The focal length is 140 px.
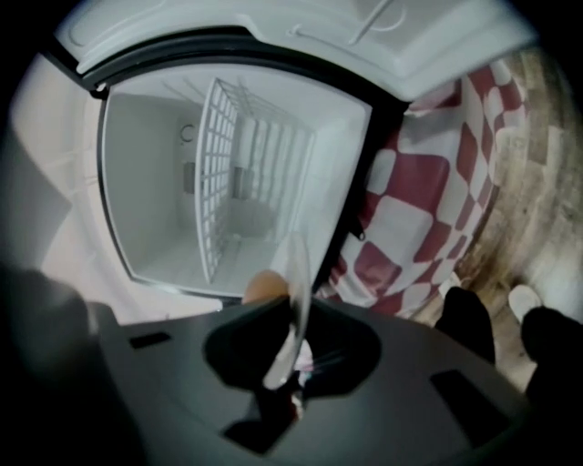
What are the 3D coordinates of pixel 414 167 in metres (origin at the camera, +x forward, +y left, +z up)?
(0.127, -0.145, 0.076)

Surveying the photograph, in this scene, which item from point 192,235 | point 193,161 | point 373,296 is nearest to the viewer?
point 373,296

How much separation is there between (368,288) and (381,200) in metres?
0.132

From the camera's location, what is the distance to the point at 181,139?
0.848 ft

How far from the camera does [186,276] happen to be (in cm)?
24.1

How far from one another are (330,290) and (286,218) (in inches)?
9.38

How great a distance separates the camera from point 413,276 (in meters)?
0.159

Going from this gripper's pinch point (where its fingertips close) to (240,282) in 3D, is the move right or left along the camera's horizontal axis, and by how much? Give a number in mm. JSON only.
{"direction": "left", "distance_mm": 112}

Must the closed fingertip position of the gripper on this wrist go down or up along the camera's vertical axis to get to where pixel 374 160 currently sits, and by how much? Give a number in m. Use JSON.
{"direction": "up", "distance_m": 0.163}

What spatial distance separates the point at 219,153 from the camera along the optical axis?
211 millimetres

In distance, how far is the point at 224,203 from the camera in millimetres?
304

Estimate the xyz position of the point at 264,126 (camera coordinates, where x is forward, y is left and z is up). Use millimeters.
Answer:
(287, 75, 254)

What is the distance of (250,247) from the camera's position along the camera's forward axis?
388mm

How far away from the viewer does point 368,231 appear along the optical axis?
0.657ft

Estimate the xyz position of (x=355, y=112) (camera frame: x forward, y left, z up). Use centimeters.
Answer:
(15.2, -8.7, 16.8)

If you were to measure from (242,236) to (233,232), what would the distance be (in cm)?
3.0

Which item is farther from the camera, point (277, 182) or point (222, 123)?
point (277, 182)

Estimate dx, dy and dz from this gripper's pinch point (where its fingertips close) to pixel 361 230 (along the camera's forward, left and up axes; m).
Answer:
(0.107, -0.116, 0.050)

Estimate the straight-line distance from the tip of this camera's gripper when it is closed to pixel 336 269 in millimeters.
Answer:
185

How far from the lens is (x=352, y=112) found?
0.509 ft

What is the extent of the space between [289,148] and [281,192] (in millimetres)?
119

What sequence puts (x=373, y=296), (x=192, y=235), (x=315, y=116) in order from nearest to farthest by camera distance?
(x=373, y=296), (x=315, y=116), (x=192, y=235)

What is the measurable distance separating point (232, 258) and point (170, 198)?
0.246m

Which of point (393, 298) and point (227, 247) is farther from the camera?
point (227, 247)

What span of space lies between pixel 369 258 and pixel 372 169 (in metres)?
0.141

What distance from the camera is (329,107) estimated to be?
0.167 m
